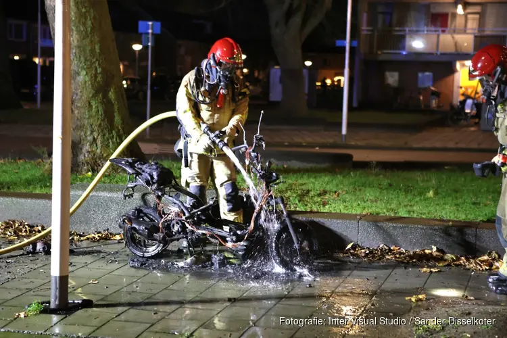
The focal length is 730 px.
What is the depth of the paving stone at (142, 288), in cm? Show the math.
Edge pixels: (122, 289), (168, 285)
Actual size ≈ 40.5 cm
Apparent size = √((168 - 122)² + (289 - 285)²) = 46 px
Depth = focal length · actual size / apparent size = 730 · 40.5 / 46 = 642.7 cm
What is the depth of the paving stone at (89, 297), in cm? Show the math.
Edge pixels: (68, 294), (102, 298)
Actual size ≈ 28.0 cm
Apparent size = √((102 - 68)² + (298 - 294)²) = 34 px
Depth = focal length · actual size / apparent size = 730 · 28.0 / 34 = 601.2 cm
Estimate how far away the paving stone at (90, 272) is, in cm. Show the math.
Edge pixels: (70, 272), (109, 272)
Actual size ≈ 36.7 cm
Apparent size = 109 - 70 = 39 px
Depth = focal length · actual size / apparent size = 730 · 36.7 / 39 = 686.9 cm
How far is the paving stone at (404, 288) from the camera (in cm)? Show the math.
Edge pixels: (381, 286), (421, 291)
Actual size ≈ 35.4 cm
Apparent size = √((421 - 381)² + (291 - 286)²) = 40 px
Depth = focal length · actual size / apparent size = 730 · 35.4 / 40 = 646.0 cm
